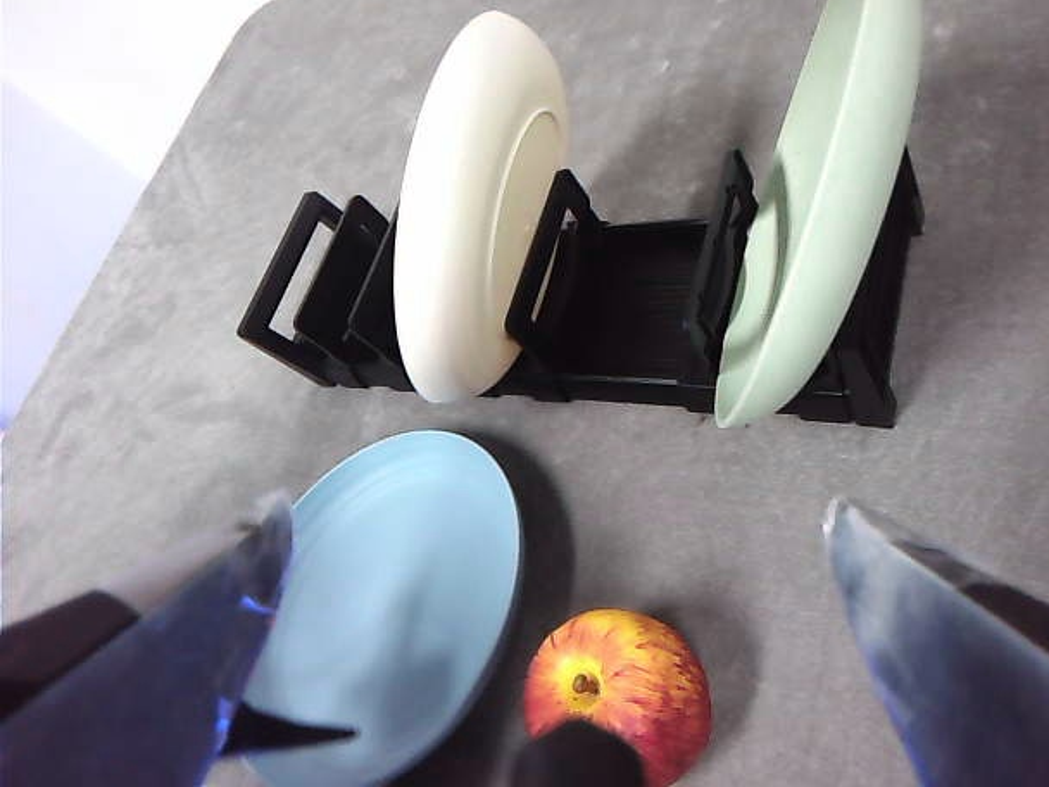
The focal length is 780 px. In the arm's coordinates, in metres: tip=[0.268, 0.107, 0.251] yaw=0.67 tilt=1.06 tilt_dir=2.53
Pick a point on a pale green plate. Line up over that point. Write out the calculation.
Pale green plate: pixel (829, 185)
Spot straight below the gripper: (835, 756)
Gap right in the picture ≈ 0.055 m
Gap up in the picture ≈ 0.121 m
Picture right, in the arm's axes = (cos(yaw), sin(yaw)) = (cos(0.67), sin(0.67)) = (0.784, 0.621)
Picture up, in the arm's axes = (-sin(yaw), cos(yaw)) = (-0.621, 0.784)
Move = gap right × picture right + gap up × picture up = 0.055 × (0.784, 0.621) + 0.121 × (-0.621, 0.784) = (-0.032, 0.129) m
Target = tip + move = (0.268, 0.107) + (-0.032, 0.129) = (0.236, 0.236) m
Distance to move = √((-0.032)² + 0.129²) = 0.133 m
Lined up before the move (within 0.02 m)? 0.133 ≥ 0.02, so no
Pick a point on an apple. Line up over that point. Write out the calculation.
Apple: pixel (621, 673)
Spot straight below the gripper: (835, 756)
Gap right in the picture ≈ -0.063 m
Gap up in the picture ≈ 0.023 m
Picture right, in the arm's axes = (cos(yaw), sin(yaw)) = (cos(0.67), sin(0.67)) = (0.784, 0.621)
Picture up, in the arm's axes = (-sin(yaw), cos(yaw)) = (-0.621, 0.784)
Move = gap right × picture right + gap up × picture up = -0.063 × (0.784, 0.621) + 0.023 × (-0.621, 0.784) = (-0.064, -0.021) m
Target = tip + move = (0.268, 0.107) + (-0.064, -0.021) = (0.204, 0.086) m
Distance to move = √((-0.064)² + (-0.021)²) = 0.067 m
Lined up before the move (within 0.02 m)? 0.067 ≥ 0.02, so no
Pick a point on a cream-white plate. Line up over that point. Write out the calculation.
Cream-white plate: pixel (475, 201)
Spot straight below the gripper: (835, 756)
Gap right in the picture ≈ -0.079 m
Gap up in the picture ≈ 0.190 m
Picture right, in the arm's axes = (cos(yaw), sin(yaw)) = (cos(0.67), sin(0.67)) = (0.784, 0.621)
Picture up, in the arm's axes = (-sin(yaw), cos(yaw)) = (-0.621, 0.784)
Move = gap right × picture right + gap up × picture up = -0.079 × (0.784, 0.621) + 0.190 × (-0.621, 0.784) = (-0.180, 0.100) m
Target = tip + move = (0.268, 0.107) + (-0.180, 0.100) = (0.088, 0.207) m
Distance to move = √((-0.180)² + 0.100²) = 0.206 m
Lined up before the move (within 0.02 m)? 0.206 ≥ 0.02, so no
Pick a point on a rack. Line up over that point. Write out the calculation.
Rack: pixel (630, 313)
Spot straight below the gripper: (835, 756)
Gap right in the picture ≈ -0.068 m
Gap up in the picture ≈ 0.236 m
Picture right, in the arm's axes = (cos(yaw), sin(yaw)) = (cos(0.67), sin(0.67)) = (0.784, 0.621)
Picture up, in the arm's axes = (-sin(yaw), cos(yaw)) = (-0.621, 0.784)
Move = gap right × picture right + gap up × picture up = -0.068 × (0.784, 0.621) + 0.236 × (-0.621, 0.784) = (-0.200, 0.143) m
Target = tip + move = (0.268, 0.107) + (-0.200, 0.143) = (0.068, 0.250) m
Distance to move = √((-0.200)² + 0.143²) = 0.246 m
Lined up before the move (within 0.02 m)? 0.246 ≥ 0.02, so no
